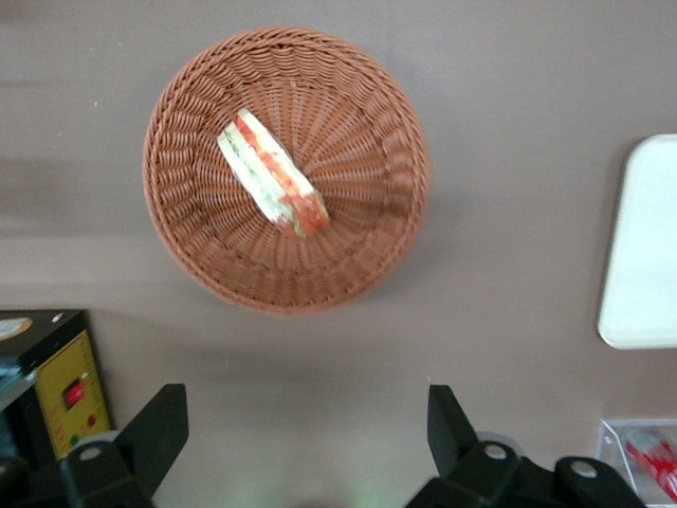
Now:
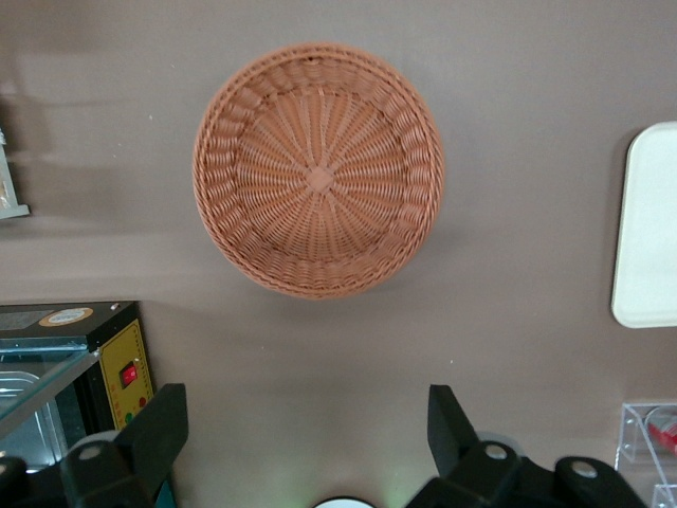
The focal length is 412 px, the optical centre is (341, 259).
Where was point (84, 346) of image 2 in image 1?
[17, 368]
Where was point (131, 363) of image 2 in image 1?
[77, 381]
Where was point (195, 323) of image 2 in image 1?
[151, 334]
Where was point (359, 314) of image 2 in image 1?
[332, 328]
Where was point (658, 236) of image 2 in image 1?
[651, 253]
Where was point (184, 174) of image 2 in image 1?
[136, 170]
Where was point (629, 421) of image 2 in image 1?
[607, 440]
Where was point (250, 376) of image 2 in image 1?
[213, 390]
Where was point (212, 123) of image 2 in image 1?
[164, 116]
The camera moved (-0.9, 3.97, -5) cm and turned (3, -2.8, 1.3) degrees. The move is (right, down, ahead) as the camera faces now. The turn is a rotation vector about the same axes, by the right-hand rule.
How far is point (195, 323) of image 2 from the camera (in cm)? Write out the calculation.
Same point in image 1: (151, 334)
Lens distortion: small
Corrected for the turn = (151, 334) rotated by (-3, 2.8, -1.3) degrees = (175, 359)
Parallax in y = 359 - 323 = 36 px
Pixels from centre = 359 - 259 = 100 px
Depth = (focal length * move down - pixels from centre * move ahead) / parallax = (412 * 3.97 - 100 * (-5)) / 36 = (1635.64 - (-500)) / 36 = 2135.64 / 36 = 59.3 cm
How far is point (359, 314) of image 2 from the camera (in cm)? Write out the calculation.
Same point in image 1: (332, 328)
Lens distortion: small
Corrected for the turn = (332, 328) rotated by (-3, 2.8, -1.3) degrees = (354, 350)
Parallax in y = 350 - 314 = 36 px
Pixels from centre = 350 - 259 = 91 px
Depth = (focal length * move down - pixels from centre * move ahead) / parallax = (412 * 3.97 - 91 * (-5)) / 36 = (1635.64 - (-455)) / 36 = 2090.64 / 36 = 58.1 cm
